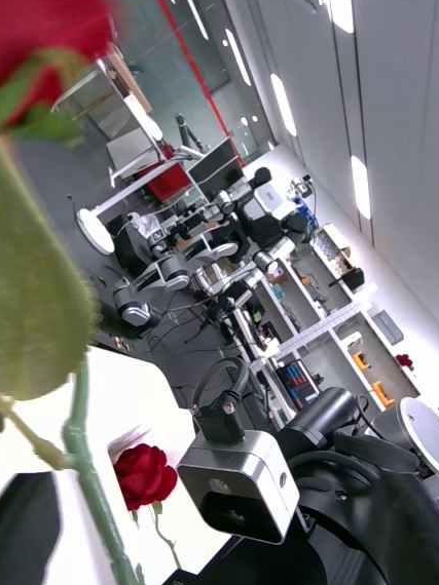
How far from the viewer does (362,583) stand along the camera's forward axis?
0.623ft

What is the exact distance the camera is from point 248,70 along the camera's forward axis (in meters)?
5.584

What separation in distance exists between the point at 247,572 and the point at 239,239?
1.995 m

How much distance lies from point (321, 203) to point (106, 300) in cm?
442.2

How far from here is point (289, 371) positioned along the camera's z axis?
11.090ft

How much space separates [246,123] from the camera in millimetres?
6089

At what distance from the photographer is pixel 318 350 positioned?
506.4 cm

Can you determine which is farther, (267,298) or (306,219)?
(267,298)

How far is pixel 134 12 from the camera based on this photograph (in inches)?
179.14

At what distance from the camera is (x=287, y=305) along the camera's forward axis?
16.605ft

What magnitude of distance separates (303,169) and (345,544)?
258.98 inches

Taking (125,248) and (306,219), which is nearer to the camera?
(306,219)

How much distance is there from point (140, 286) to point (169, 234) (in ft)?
1.512

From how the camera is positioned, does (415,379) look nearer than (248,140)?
Yes

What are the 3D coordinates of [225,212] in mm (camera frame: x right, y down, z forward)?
(32, -421, 2116)

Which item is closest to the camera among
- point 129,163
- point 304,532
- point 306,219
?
point 304,532

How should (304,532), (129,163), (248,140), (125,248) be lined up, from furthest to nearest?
(248,140)
(129,163)
(125,248)
(304,532)

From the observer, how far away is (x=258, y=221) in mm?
1924

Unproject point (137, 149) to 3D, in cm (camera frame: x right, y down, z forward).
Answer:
(-94.2, -164.9, 457.7)

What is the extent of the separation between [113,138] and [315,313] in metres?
3.216

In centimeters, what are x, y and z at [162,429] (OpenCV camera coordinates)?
(-8.3, 20.2, 59.7)

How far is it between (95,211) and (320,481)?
348.3 centimetres

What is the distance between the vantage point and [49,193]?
2942mm
